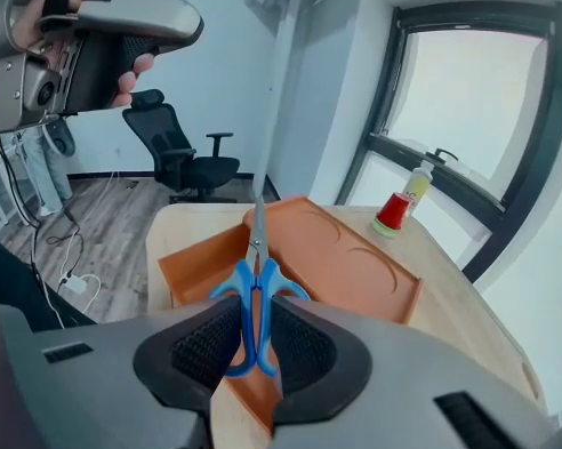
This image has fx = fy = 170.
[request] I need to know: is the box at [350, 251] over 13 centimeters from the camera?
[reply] Yes
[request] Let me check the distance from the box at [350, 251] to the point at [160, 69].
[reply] Roughly 202.1 centimeters
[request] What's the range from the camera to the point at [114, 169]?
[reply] Roughly 132.8 centimeters
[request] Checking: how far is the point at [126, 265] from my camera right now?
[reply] Roughly 82.1 centimeters
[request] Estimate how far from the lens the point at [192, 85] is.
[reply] Roughly 119.8 centimeters
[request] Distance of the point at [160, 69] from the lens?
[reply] Roughly 99.6 centimeters
